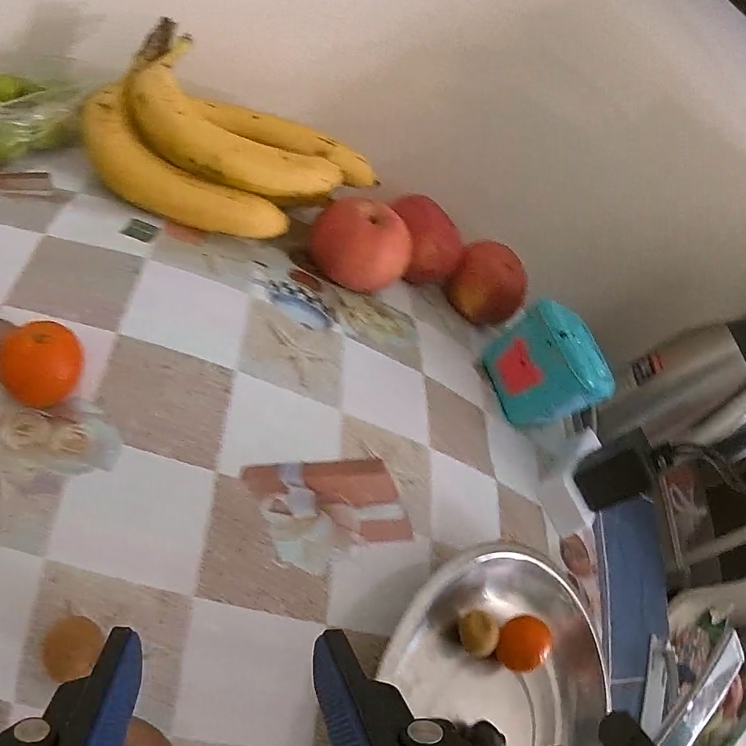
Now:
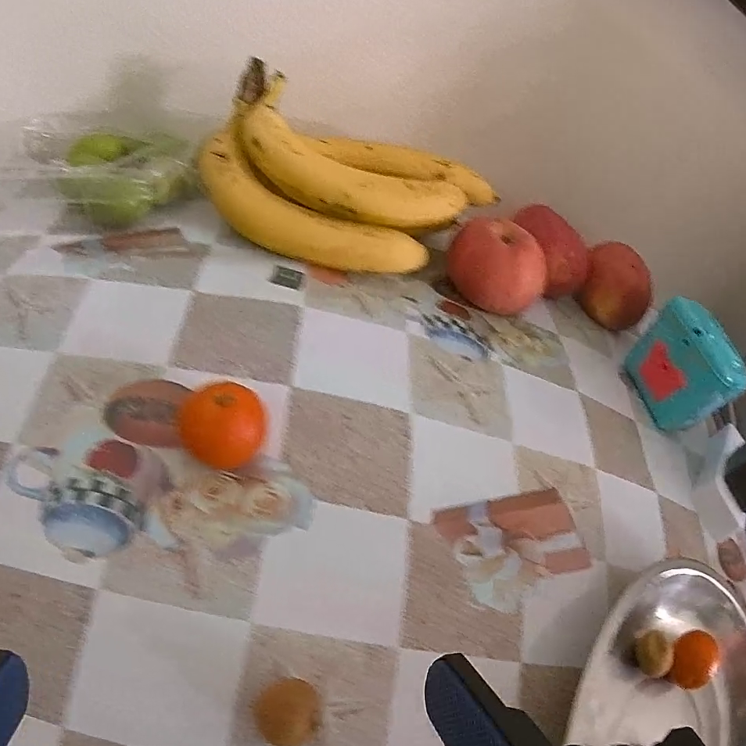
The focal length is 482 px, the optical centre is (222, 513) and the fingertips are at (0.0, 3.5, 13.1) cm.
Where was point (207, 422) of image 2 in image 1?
[23, 359]
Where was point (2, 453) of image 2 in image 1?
out of view
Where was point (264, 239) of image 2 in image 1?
[127, 192]
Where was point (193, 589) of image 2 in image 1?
out of view
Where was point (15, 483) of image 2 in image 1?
out of view
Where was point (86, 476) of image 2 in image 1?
out of view
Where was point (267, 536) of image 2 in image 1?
[70, 474]
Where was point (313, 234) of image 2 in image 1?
[176, 191]
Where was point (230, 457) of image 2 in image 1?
[42, 394]
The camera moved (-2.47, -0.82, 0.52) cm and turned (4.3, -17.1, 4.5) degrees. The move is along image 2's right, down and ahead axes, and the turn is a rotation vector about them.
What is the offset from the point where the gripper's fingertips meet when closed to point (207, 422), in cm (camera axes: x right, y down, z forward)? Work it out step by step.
In image 1: (23, 359)
Lens distortion: too large to triangulate
Estimated depth ≈ 20.3 cm
Right of the camera = (x - centre x) × depth / focal length = (207 - 222) × 20.3 / 482 = -0.6 cm
Down from the camera = (y - centre y) × depth / focal length = (422 - 513) × 20.3 / 482 = -3.8 cm
From the fingertips = (right, down, depth) - fingertips = (-0.6, -3.8, 20.3) - (0.0, 3.5, 13.1) = (-0.6, -7.3, 7.2) cm
Between the fingers? no
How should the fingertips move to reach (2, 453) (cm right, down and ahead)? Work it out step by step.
In image 1: out of view, so can't triangulate
Estimated depth ≈ 22.8 cm
Right of the camera ≈ -11.3 cm
Down from the camera ≈ -3.1 cm
From the fingertips = (right, down, depth) - fingertips = (-11.3, -3.1, 22.8) - (0.0, 3.5, 13.1) = (-11.3, -6.6, 9.7) cm
Between the fingers? no
